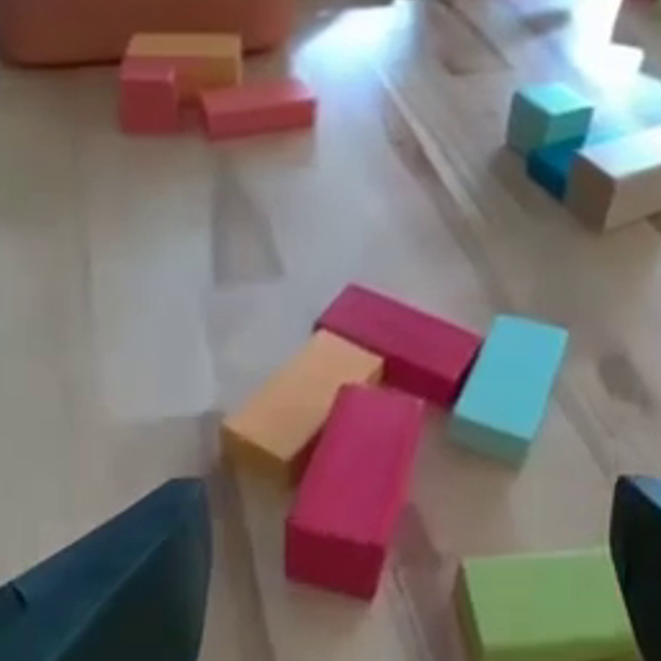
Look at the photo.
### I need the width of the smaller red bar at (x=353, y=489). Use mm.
30 mm.

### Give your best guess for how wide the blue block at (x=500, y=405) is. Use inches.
1.1 in.

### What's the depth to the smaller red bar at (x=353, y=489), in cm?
25.1 cm.

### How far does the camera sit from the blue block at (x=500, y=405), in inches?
11.6 in.

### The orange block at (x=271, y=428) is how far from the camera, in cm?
28.4 cm.

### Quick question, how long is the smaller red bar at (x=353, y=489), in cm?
6.6 cm.

